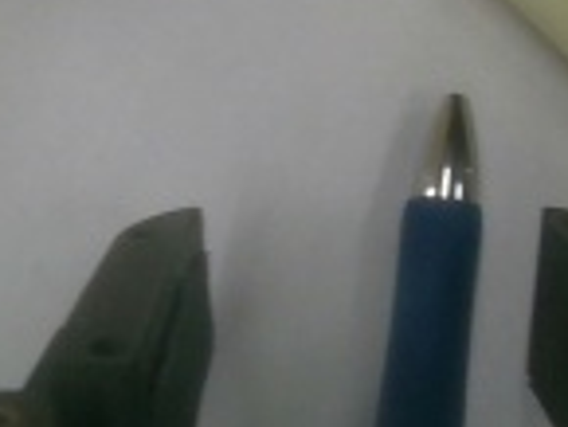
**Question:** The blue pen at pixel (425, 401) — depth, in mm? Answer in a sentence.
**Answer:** The blue pen at pixel (425, 401) lies at roughly 111 millimeters from the camera.

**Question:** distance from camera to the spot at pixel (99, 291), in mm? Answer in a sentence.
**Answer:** The camera is separated from the spot at pixel (99, 291) by 83 millimeters.

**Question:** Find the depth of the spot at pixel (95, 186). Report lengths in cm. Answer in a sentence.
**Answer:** From where the picture was taken, the spot at pixel (95, 186) is about 12.8 centimeters away.

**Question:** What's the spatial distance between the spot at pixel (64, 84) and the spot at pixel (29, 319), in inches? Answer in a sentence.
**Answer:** The vector from the spot at pixel (64, 84) to the spot at pixel (29, 319) has a length of 1.4 inches.

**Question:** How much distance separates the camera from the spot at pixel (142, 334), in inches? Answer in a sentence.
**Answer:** The camera is separated from the spot at pixel (142, 334) by 2.9 inches.

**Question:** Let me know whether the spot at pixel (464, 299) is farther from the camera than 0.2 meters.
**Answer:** no

